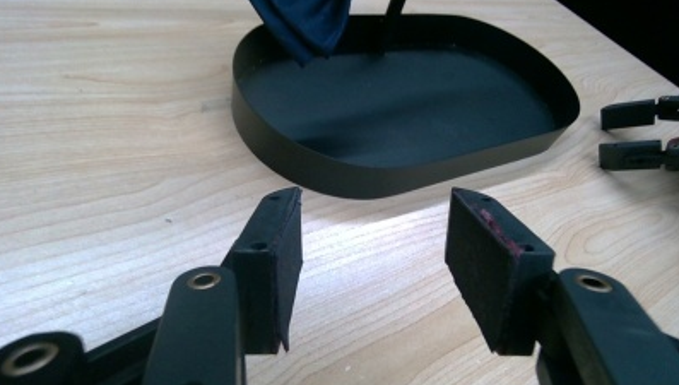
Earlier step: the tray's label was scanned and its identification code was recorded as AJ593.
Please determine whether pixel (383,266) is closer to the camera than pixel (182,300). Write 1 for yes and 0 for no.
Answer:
0
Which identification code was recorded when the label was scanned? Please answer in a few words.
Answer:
AJ593
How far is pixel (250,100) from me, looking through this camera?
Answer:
Approximately 25.0 cm.
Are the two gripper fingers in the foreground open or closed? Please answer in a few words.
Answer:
They are open.
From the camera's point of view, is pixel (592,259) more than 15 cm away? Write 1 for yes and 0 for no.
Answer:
1
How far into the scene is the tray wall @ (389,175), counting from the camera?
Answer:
I'd estimate 20.9 cm.
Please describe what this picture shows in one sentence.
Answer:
A robotic gripper with two black fingers is positioned over a light wooden surface, facing a dark, rounded tray with a piece of dark blue fabric hanging at its edge, while part of another gripper-like device is visible at the right.
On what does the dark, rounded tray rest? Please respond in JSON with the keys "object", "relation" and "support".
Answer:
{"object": "dark rounded tray", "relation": "on", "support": "light wooden surface"}
